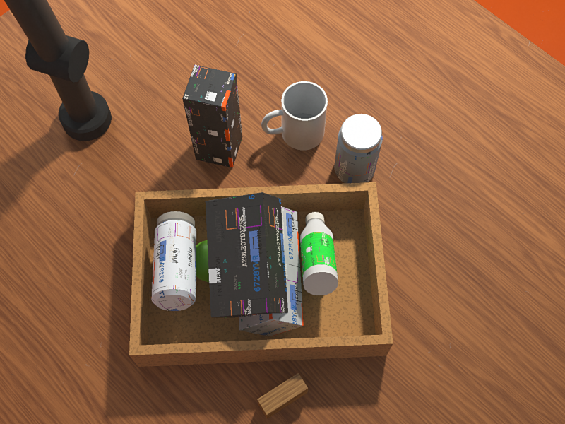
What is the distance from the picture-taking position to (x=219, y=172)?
1.293m

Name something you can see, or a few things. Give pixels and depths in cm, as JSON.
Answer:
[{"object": "block", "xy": [282, 396], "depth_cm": 110.3}, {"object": "jar", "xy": [358, 148], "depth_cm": 116.7}]

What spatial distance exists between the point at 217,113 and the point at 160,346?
35.4 centimetres

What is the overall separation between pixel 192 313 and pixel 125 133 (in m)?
0.352

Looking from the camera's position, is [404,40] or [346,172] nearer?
[346,172]

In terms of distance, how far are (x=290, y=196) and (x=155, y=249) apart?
0.749 feet

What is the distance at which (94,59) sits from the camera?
138.7 centimetres

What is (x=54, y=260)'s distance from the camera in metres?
1.227

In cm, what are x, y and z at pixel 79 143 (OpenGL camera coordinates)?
(-35.2, 11.9, -131.6)

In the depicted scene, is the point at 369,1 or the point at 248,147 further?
the point at 369,1

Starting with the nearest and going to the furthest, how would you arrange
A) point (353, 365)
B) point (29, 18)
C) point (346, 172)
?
1. point (29, 18)
2. point (353, 365)
3. point (346, 172)

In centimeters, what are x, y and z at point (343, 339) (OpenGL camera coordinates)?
(8.8, -18.4, -109.8)

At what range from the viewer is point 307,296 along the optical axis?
3.936ft

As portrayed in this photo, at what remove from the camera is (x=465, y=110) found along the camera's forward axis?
1.343 meters

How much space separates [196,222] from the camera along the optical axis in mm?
1252

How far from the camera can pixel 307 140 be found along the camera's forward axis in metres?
1.280

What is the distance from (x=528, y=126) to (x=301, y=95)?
1.325 ft

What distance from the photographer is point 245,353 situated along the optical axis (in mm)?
1111
